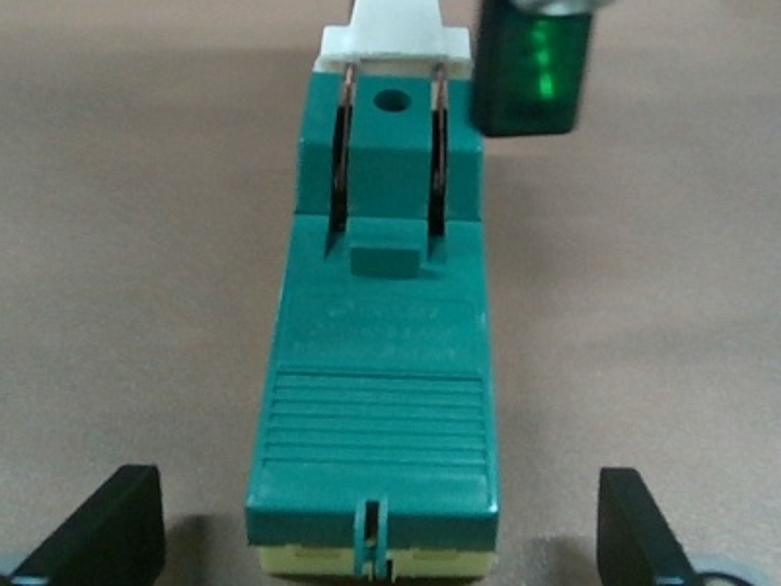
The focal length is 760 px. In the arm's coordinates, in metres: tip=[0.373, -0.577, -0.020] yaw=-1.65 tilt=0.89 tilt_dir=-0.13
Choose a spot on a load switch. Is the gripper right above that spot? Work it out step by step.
Load switch: pixel (380, 337)
Where the gripper would land: (381, 511)
Error right in the image ≈ -0.001 m
Error up in the image ≈ 0.018 m
Image right, in the arm's axes = (cos(yaw), sin(yaw)) = (cos(-1.65), sin(-1.65)) = (-0.079, -0.997)
Image up, in the arm's axes = (-sin(yaw), cos(yaw)) = (0.997, -0.079)
Move = error right * image right + error up * image up = -0.001 * (-0.079, -0.997) + 0.018 * (0.997, -0.079) = (0.018, 0.000) m
Goal = tip + move = (0.373, -0.577) + (0.018, 0.000) = (0.391, -0.577) m
Length of the move = sqrt(0.018^2 + 0.000^2) = 0.018 m
Lined up (within 0.02 m)? 0.018 < 0.02, so yes
